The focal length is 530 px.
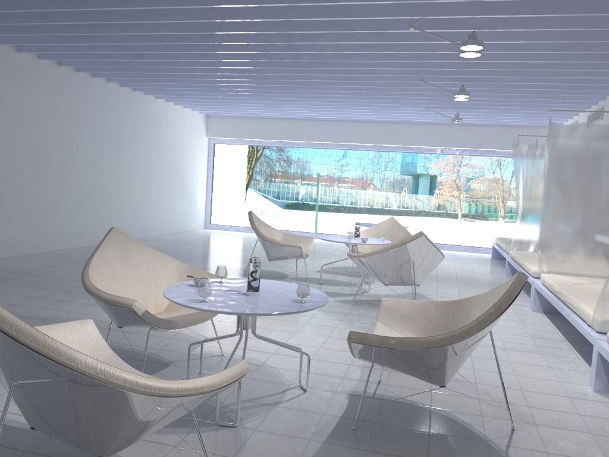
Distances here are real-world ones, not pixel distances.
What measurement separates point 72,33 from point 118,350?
3574 mm

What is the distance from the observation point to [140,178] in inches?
357

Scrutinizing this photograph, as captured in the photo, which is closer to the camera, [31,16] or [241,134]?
[31,16]

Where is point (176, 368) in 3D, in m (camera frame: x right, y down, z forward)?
(-0.74, 0.80, 3.03)

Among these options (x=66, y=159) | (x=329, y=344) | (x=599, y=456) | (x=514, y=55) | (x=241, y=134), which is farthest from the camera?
(x=241, y=134)

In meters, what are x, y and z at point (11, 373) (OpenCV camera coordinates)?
(-0.84, 0.41, 1.50)

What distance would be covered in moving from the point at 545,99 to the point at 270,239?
4.29 meters

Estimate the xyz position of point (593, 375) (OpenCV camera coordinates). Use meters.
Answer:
(1.70, 0.86, 3.09)

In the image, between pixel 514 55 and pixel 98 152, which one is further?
pixel 98 152

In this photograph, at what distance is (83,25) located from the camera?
5247 millimetres

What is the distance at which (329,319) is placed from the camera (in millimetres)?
4388

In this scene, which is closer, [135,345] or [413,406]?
[413,406]

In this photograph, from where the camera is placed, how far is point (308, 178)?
12731 mm

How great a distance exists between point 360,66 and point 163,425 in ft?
16.6

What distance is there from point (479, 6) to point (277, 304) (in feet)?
9.64

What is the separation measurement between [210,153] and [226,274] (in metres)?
9.06

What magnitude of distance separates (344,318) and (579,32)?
123 inches

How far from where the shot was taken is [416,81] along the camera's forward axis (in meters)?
6.51

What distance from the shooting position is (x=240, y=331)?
263 centimetres

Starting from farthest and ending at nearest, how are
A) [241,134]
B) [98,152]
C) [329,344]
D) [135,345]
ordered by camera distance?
[241,134]
[98,152]
[329,344]
[135,345]

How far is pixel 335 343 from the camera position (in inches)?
146

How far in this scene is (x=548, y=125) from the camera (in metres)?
9.68

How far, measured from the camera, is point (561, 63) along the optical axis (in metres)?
5.46
